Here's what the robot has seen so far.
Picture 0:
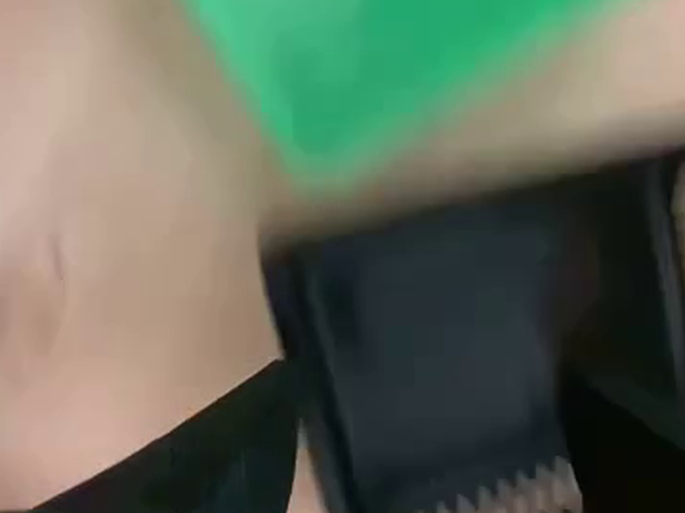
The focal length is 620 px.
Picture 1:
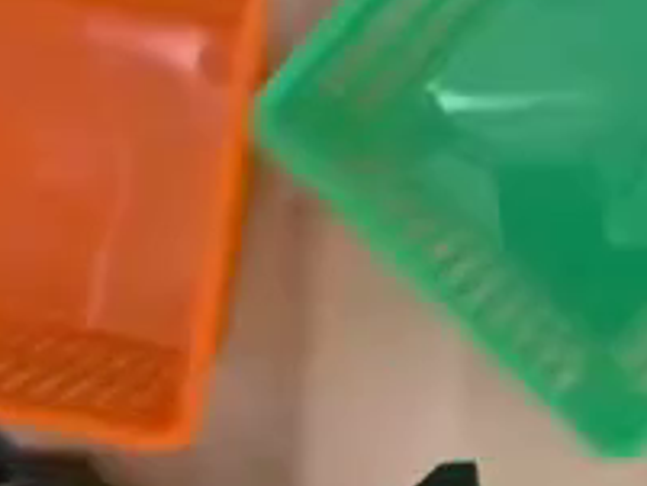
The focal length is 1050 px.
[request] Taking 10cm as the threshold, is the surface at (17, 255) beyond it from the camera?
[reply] yes
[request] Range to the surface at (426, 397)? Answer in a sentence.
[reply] The surface at (426, 397) has a depth from the camera of 28.0cm.
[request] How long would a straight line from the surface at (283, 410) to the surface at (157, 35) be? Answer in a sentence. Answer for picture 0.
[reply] The segment joining the surface at (283, 410) and the surface at (157, 35) has a length of 11.3cm.
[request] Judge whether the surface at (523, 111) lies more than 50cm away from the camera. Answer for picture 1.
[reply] no
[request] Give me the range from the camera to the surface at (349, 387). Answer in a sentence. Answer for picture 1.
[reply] The depth at the surface at (349, 387) is 28.4cm.
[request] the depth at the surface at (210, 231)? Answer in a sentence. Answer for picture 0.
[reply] Looking through the camera, the surface at (210, 231) is about 16.9cm away.
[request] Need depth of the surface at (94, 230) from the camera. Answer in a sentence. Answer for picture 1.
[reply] The surface at (94, 230) appears at a camera distance of 29.6cm.
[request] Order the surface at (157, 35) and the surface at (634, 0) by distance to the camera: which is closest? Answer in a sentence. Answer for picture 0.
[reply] Between the surface at (157, 35) and the surface at (634, 0), the one that comes first in depth is the surface at (157, 35).
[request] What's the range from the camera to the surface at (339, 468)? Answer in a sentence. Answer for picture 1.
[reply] The distance between the lens and the surface at (339, 468) is 28.6cm.
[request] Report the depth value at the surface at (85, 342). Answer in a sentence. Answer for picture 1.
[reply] The camera's distance to the surface at (85, 342) comes out to 29.0cm.
